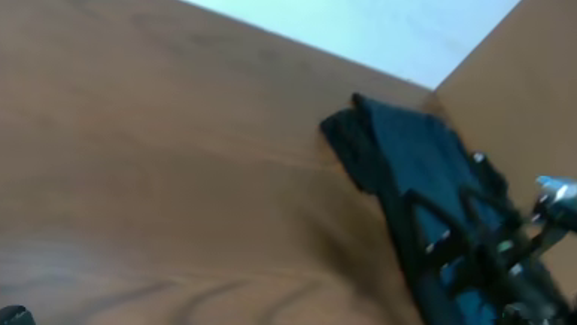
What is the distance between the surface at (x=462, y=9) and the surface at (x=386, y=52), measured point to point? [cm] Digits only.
18.1
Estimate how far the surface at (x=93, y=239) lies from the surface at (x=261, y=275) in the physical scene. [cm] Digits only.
18.4
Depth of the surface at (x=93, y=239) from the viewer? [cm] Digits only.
44.5
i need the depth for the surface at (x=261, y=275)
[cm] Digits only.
53.3
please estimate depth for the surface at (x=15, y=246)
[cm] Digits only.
39.9
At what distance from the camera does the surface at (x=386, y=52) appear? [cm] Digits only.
108.0
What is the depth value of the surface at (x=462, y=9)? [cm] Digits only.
105.0
